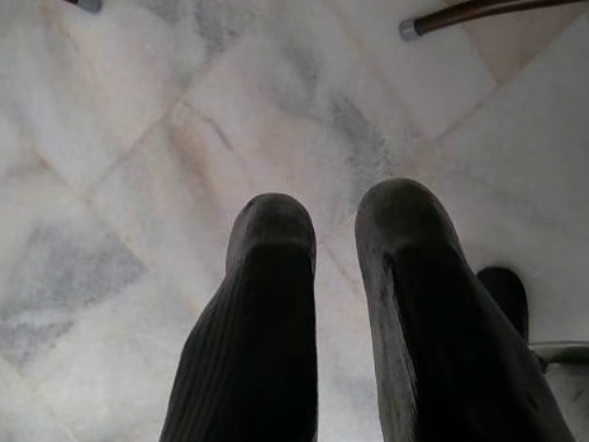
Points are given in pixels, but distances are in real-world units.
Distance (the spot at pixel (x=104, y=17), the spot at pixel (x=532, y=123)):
24.2 in
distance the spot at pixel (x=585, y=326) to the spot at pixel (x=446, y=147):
11.0 in
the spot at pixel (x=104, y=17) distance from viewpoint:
29.9 in
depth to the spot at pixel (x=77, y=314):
30.8 in
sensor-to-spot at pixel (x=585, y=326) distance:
25.9 in
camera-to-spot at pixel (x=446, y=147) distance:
26.7 in
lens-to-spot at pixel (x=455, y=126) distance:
26.6 in
